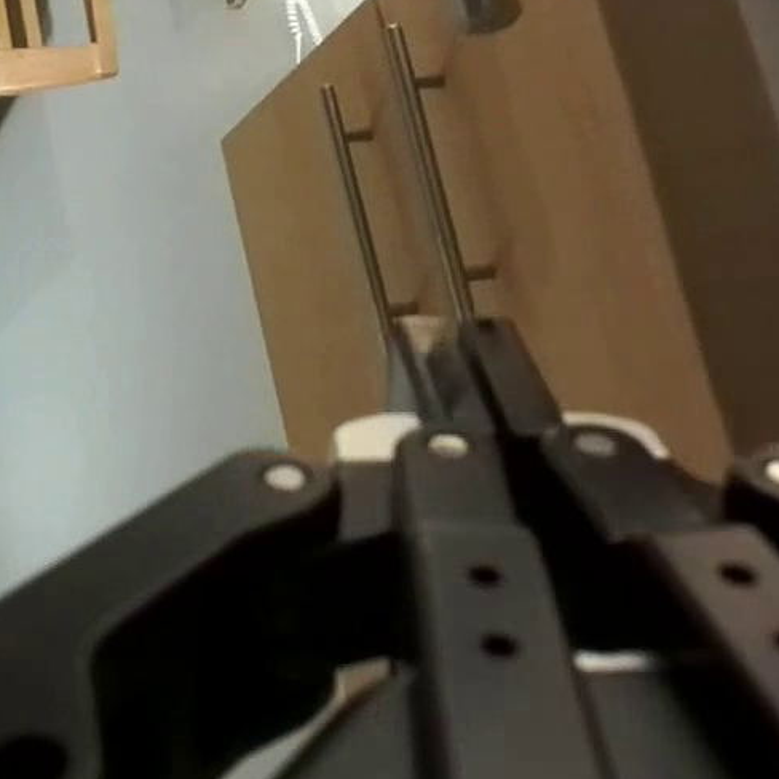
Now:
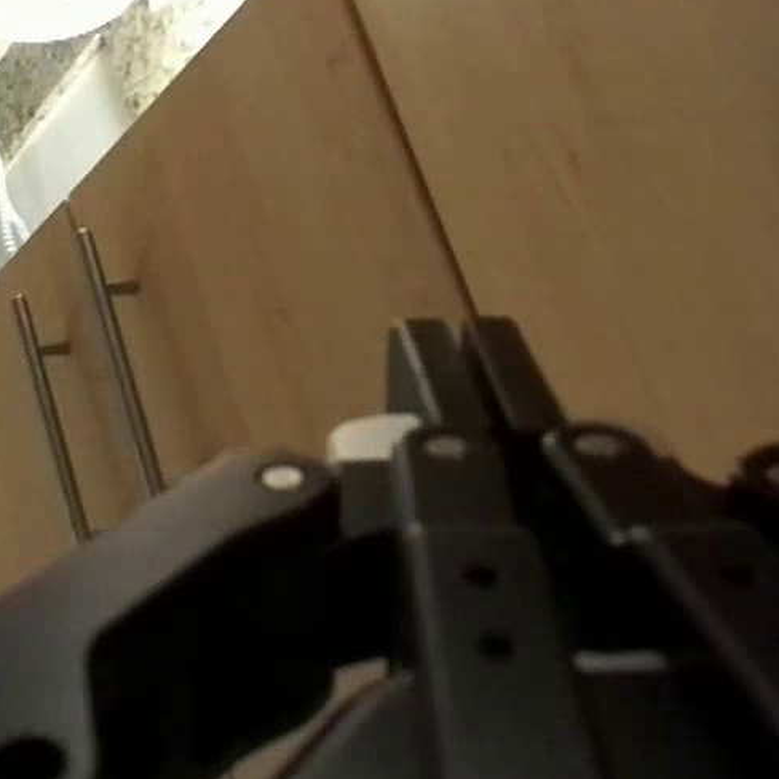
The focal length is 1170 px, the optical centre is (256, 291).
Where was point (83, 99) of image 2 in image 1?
out of view
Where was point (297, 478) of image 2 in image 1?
on the gripper
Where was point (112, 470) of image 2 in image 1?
[409, 253]
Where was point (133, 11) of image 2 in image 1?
out of view
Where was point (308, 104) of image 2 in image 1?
out of view
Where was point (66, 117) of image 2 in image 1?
out of view
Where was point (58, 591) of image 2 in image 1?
on the gripper
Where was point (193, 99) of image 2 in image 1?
out of view
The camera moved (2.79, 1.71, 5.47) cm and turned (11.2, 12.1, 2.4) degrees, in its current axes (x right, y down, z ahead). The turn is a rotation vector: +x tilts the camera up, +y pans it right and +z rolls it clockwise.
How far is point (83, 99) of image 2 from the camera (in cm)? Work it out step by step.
In image 1: out of view, so can't triangulate
Estimated depth ≈ 129.3 cm
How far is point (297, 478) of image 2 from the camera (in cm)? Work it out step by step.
In image 1: it moves with the camera, so can't triangulate
Estimated depth ≈ 12.1 cm
